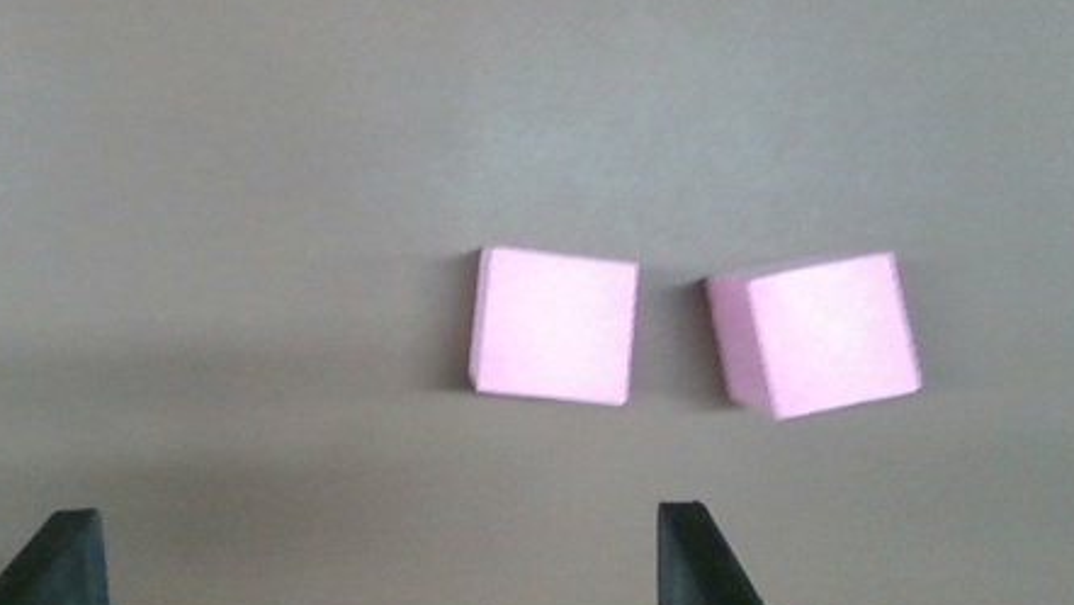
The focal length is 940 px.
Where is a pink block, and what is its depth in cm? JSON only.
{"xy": [555, 312], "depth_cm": 38.9}
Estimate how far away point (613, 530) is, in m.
0.44
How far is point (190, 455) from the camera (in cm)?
43.7
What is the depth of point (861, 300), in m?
0.39
